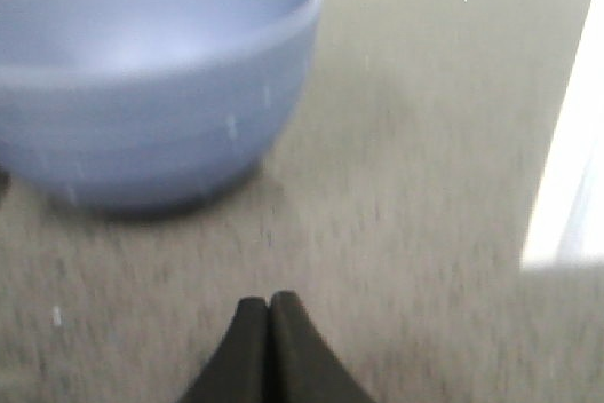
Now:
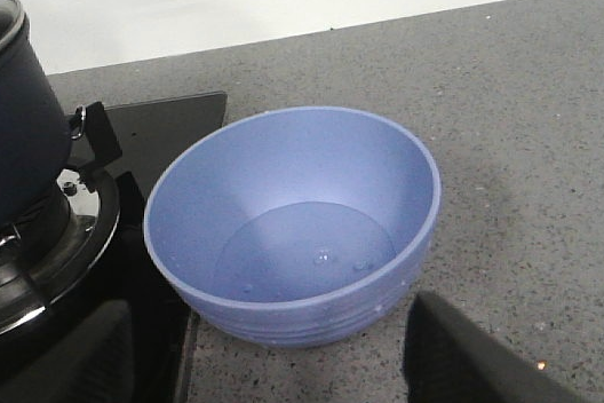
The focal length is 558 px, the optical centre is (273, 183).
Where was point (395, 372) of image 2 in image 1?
[254, 255]
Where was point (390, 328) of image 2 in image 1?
[254, 211]
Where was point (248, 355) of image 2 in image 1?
[58, 243]
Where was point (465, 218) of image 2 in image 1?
[353, 114]
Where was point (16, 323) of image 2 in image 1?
out of view
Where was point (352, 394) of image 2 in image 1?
[195, 280]
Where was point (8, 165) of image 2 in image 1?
out of view
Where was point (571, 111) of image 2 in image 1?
[469, 38]
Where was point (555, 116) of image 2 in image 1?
[452, 41]
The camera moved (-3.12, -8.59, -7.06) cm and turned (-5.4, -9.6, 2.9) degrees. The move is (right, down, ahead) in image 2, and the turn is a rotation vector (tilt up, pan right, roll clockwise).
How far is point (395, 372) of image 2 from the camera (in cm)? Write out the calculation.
Match in image 1: (254, 255)
Lens distortion: small
With the camera's turn undone = (254, 255) rotated by (5.4, 9.6, -2.9) degrees = (350, 201)
Shift in y = 201 - 372 = -171 px
Pixels from centre = 201 - 183 = 18 px
Depth = (focal length × move down - pixels from centre × move ahead) / shift = (558 × (-8.59) - 18 × (-7.06)) / (-171) = (-4793.22 - (-127.08)) / (-171) = -4666.14 / (-171) = 27.3 cm
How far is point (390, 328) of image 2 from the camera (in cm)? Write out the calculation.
Match in image 1: (254, 211)
Lens distortion: small
With the camera's turn undone = (254, 211) rotated by (5.4, 9.6, -2.9) degrees = (348, 157)
Shift in y = 157 - 328 = -171 px
Pixels from centre = 157 - 183 = -26 px
Depth = (focal length × move down - pixels from centre × move ahead) / shift = (558 × (-8.59) - (-26) × (-7.06)) / (-171) = (-4793.22 - 183.56) / (-171) = -4976.78 / (-171) = 29.1 cm
